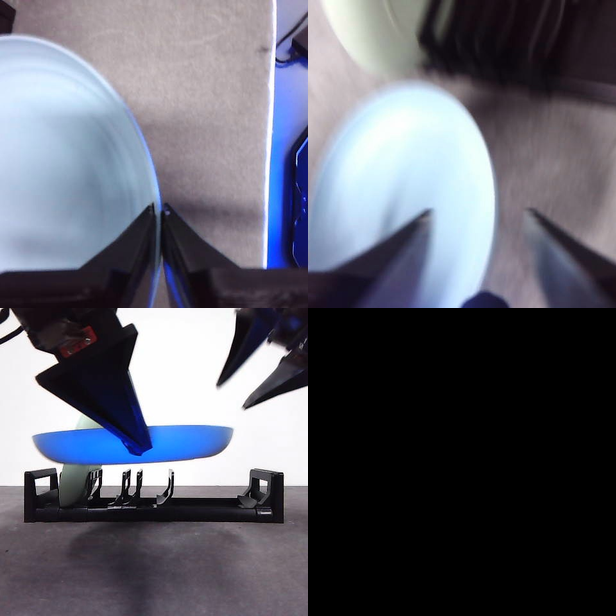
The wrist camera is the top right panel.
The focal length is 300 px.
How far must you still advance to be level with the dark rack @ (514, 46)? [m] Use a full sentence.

Depth-wise, along the approach, the dark rack @ (514, 46) lies in front of the fingers by 0.241 m.

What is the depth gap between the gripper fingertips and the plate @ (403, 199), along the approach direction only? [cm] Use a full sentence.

Moving straight along its axis, the tool tip reaches the level of the plate @ (403, 199) after 12.4 cm.

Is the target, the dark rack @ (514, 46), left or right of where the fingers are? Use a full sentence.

Relative to my fingers, the dark rack @ (514, 46) is on my right.

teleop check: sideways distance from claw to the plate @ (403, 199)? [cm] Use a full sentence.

The side offset from the fingertips to the plate @ (403, 199) works out to 7.0 cm left.

